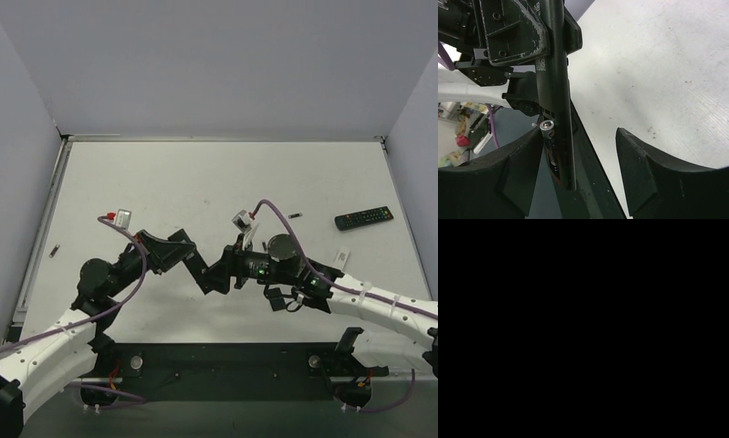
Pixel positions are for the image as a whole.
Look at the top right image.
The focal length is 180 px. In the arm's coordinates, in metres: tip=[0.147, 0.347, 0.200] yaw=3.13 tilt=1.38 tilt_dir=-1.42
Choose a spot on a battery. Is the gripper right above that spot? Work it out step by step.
Battery: pixel (547, 130)
Spot straight below the gripper: (579, 131)
Gap right in the image: about 0.003 m
Gap up in the image: about -0.009 m
Image right, in the arm's axes = (cos(yaw), sin(yaw)) = (cos(3.13), sin(3.13)) = (-1.000, 0.012)
Image up, in the arm's axes = (-sin(yaw), cos(yaw)) = (-0.012, -1.000)
Move = gap right * image right + gap up * image up = 0.003 * (-1.000, 0.012) + (-0.009) * (-0.012, -1.000) = (-0.003, 0.009) m
Goal = tip + move = (0.147, 0.347) + (-0.003, 0.009) = (0.144, 0.356) m
Length of the move = sqrt((-0.003)^2 + 0.009^2) = 0.009 m
Lined up (within 0.02 m)? 0.009 < 0.02, so yes
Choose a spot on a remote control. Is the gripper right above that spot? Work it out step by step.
Remote control: pixel (554, 68)
Spot straight below the gripper: (579, 131)
Gap right in the image: about 0.025 m (as if seen from straight overhead; perspective puts the point's pixel left of the landing spot)
Gap up in the image: about 0.021 m
Image right, in the arm's axes = (cos(yaw), sin(yaw)) = (cos(3.13), sin(3.13)) = (-1.000, 0.012)
Image up, in the arm's axes = (-sin(yaw), cos(yaw)) = (-0.012, -1.000)
Move = gap right * image right + gap up * image up = 0.025 * (-1.000, 0.012) + 0.021 * (-0.012, -1.000) = (-0.025, -0.021) m
Goal = tip + move = (0.147, 0.347) + (-0.025, -0.021) = (0.122, 0.326) m
Length of the move = sqrt((-0.025)^2 + (-0.021)^2) = 0.033 m
Lined up (within 0.02 m)? 0.033 >= 0.02, so no
